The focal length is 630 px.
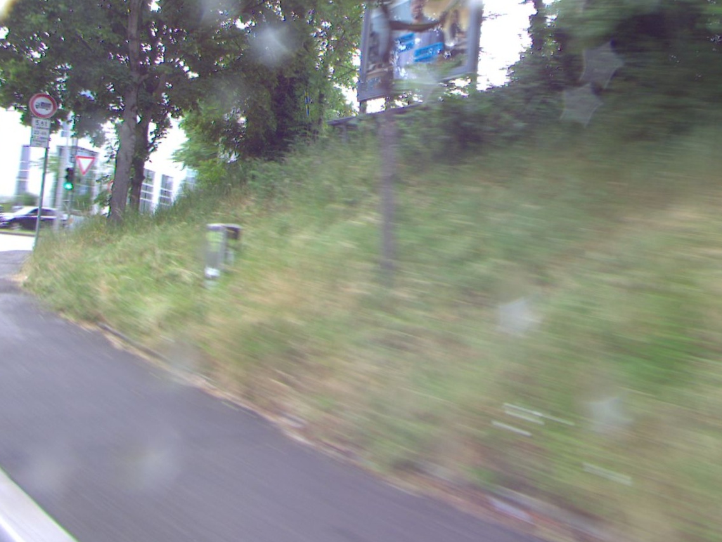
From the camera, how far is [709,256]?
4734 mm

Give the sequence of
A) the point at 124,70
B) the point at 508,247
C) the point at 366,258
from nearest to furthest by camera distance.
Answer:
the point at 508,247 → the point at 366,258 → the point at 124,70

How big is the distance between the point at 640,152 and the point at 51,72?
1702 cm

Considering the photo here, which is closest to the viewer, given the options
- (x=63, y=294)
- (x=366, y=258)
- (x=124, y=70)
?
(x=366, y=258)

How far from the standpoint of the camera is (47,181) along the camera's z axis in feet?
214

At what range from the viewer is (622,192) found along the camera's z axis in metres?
6.81

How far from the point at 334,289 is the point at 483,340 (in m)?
2.20

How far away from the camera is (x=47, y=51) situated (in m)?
15.4

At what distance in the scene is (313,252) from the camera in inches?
285

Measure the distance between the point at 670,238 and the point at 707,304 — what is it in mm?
1094

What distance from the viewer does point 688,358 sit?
3.97m

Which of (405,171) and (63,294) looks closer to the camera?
(63,294)

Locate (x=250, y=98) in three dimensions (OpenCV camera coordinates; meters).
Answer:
(-3.12, -4.73, 17.96)

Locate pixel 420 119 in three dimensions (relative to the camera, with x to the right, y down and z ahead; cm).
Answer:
(121, -291, 1240)

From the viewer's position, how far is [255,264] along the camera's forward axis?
7.70 meters

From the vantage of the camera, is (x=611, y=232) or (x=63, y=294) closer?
(x=611, y=232)

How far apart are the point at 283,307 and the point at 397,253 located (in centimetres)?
132

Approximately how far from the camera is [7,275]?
12.6 m

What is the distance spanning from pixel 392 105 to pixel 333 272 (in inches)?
73.8

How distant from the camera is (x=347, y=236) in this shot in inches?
307

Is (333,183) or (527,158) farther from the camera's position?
(333,183)

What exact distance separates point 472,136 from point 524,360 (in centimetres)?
728

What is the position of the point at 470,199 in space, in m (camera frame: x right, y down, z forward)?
(1.46, -0.92, 8.27)
